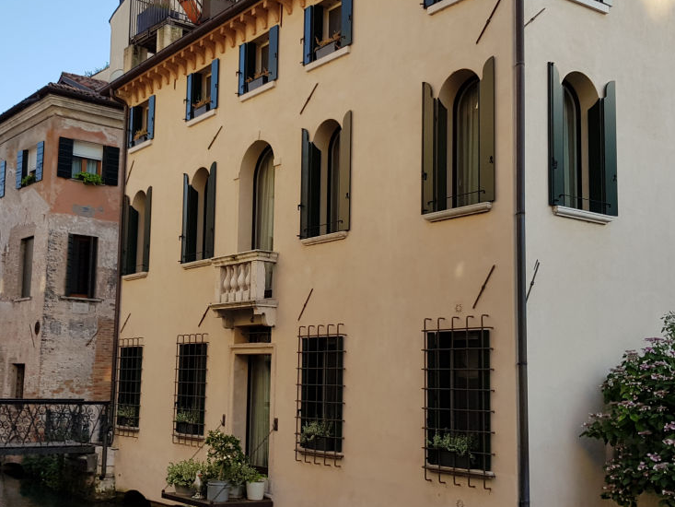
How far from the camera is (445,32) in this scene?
38.7ft

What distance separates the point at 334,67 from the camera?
13.7 meters

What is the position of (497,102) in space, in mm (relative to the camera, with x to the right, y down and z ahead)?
(1917, -1807, 10905)

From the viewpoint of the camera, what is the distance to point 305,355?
13.5 metres

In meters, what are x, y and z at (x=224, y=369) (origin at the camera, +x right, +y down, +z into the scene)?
(-1.94, 1.97, 15.18)

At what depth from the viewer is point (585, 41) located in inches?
450

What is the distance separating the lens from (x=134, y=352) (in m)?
18.0

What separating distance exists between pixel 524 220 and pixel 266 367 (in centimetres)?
606

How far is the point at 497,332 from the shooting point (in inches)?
413

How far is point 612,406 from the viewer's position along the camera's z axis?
1034 cm

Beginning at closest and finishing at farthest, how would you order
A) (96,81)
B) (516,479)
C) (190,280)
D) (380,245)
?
(516,479) < (380,245) < (190,280) < (96,81)

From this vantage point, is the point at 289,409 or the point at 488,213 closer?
the point at 488,213

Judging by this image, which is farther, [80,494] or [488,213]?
[80,494]

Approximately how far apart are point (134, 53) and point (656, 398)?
49.2 feet

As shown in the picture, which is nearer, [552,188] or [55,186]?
[552,188]

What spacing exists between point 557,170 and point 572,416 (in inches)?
114

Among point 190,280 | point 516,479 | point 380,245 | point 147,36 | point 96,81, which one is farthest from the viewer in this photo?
point 96,81

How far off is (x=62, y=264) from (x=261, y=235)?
7928mm

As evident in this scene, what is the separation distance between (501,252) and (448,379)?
5.85ft

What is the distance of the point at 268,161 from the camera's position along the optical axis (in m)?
15.6

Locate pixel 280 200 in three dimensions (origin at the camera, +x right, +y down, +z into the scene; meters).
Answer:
(-0.93, -0.86, 14.47)

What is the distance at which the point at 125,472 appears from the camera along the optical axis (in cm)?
1785

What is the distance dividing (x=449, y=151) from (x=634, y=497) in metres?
4.73
